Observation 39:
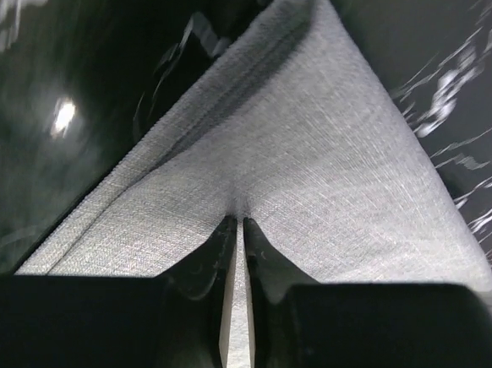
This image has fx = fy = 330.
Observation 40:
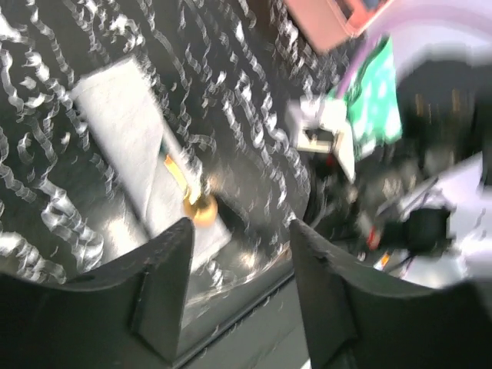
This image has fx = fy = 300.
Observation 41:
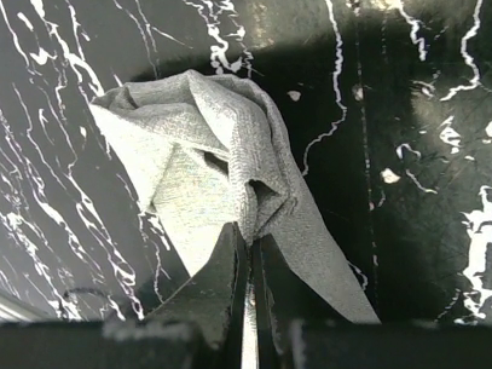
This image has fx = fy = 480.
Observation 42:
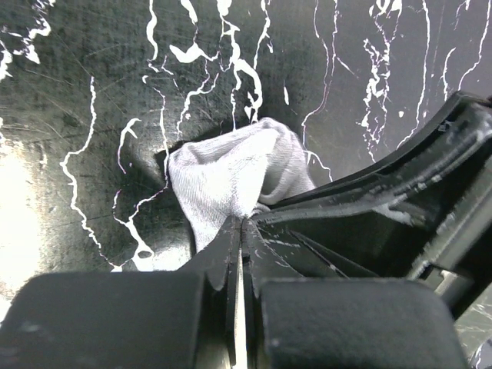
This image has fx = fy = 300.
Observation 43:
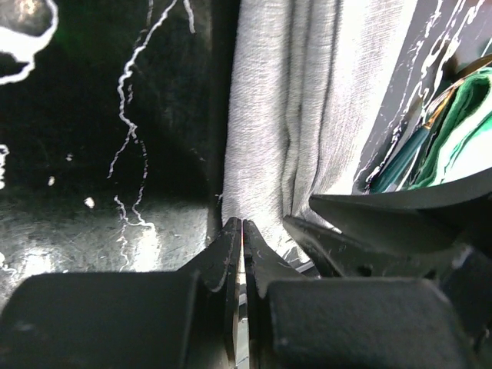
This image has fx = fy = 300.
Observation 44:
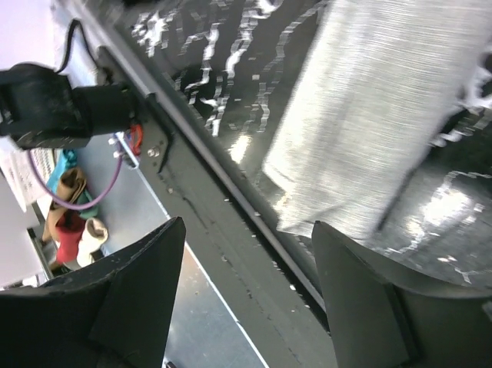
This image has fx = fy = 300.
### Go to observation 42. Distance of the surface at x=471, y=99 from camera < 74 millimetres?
No

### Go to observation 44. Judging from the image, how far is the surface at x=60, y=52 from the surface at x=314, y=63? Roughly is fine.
Roughly 583 millimetres

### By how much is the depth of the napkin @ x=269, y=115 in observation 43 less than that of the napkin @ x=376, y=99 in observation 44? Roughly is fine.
27 millimetres

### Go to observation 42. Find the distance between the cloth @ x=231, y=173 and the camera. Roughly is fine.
Roughly 143 millimetres

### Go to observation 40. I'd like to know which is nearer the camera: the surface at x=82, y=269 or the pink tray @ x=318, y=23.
The surface at x=82, y=269

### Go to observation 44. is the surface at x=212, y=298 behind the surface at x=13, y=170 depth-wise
No

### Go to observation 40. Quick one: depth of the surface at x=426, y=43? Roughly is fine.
Roughly 676 millimetres

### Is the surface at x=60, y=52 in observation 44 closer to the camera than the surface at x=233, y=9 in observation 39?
No

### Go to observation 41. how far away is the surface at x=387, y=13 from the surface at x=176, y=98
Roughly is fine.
Roughly 90 millimetres

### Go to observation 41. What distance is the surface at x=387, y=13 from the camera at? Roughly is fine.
Roughly 149 millimetres

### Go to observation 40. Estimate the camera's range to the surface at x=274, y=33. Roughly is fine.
Roughly 534 millimetres

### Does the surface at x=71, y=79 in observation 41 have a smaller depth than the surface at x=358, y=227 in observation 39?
No

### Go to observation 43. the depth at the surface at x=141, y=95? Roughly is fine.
Roughly 99 millimetres

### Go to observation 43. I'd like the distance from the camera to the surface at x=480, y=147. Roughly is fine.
Roughly 405 millimetres

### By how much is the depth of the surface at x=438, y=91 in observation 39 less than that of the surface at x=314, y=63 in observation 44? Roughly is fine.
59 millimetres

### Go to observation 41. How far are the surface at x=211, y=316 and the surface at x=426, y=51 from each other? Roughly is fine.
Roughly 113 millimetres

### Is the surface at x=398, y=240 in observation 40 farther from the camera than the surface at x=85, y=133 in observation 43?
Yes

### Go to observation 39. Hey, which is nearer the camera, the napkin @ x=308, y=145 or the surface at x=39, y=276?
The surface at x=39, y=276

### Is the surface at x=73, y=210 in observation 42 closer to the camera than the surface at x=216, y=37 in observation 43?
No

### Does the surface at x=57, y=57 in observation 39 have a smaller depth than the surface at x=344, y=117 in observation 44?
Yes

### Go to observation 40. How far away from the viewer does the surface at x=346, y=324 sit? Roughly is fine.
Roughly 68 millimetres

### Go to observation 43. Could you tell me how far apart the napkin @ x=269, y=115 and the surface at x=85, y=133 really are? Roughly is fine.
Roughly 72 millimetres

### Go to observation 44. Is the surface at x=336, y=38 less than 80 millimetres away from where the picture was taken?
No

